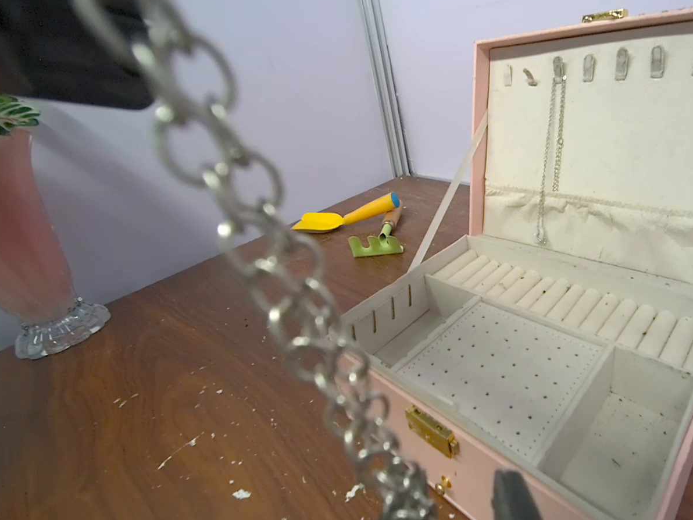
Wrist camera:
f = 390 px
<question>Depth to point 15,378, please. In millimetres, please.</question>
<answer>563 millimetres</answer>
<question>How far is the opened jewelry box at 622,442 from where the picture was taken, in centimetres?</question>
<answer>21.4 centimetres</answer>
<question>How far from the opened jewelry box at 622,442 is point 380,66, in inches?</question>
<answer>31.0 inches</answer>
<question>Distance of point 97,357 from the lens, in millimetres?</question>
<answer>554 millimetres</answer>
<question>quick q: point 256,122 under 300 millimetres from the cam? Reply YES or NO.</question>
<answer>NO</answer>
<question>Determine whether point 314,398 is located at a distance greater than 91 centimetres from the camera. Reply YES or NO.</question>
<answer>NO</answer>
